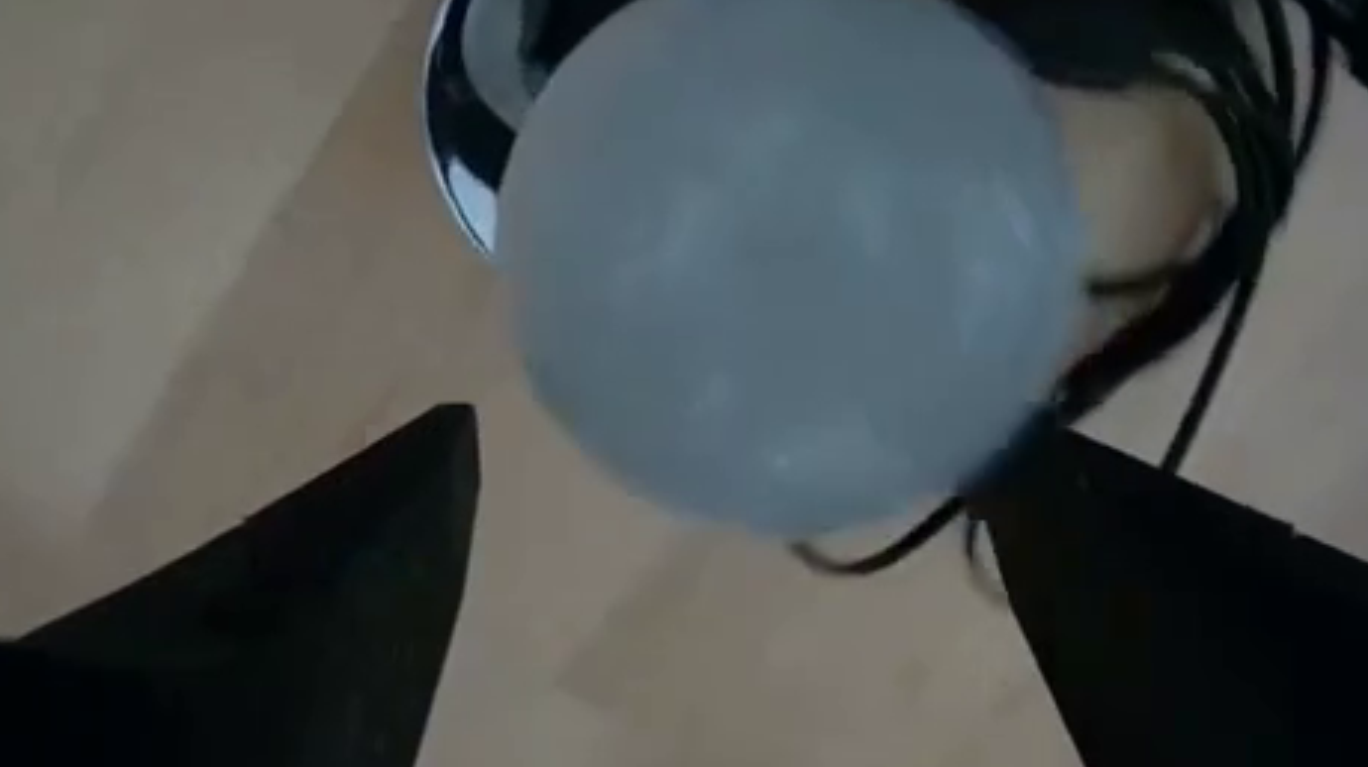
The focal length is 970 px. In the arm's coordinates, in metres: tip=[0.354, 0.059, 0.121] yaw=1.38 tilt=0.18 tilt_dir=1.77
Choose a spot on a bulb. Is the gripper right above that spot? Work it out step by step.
Bulb: at (792, 242)
Going straight down, the gripper lands at: (726, 439)
Gap right in the image ~ 0.002 m
Gap up in the image ~ 0.027 m
Image right, in the arm's axes = (cos(yaw), sin(yaw)) = (cos(1.38), sin(1.38)) = (0.190, 0.982)
Image up, in the arm's axes = (-sin(yaw), cos(yaw)) = (-0.982, 0.190)
Move = gap right * image right + gap up * image up = 0.002 * (0.190, 0.982) + 0.027 * (-0.982, 0.190) = (-0.026, 0.007) m
New position = tip + move = (0.354, 0.059) + (-0.026, 0.007) = (0.328, 0.066) m
Length of the move = sqrt((-0.026)**2 + 0.007**2) = 0.027 m
Lined up (within 0.02 m)? 0.027 >= 0.02, so no
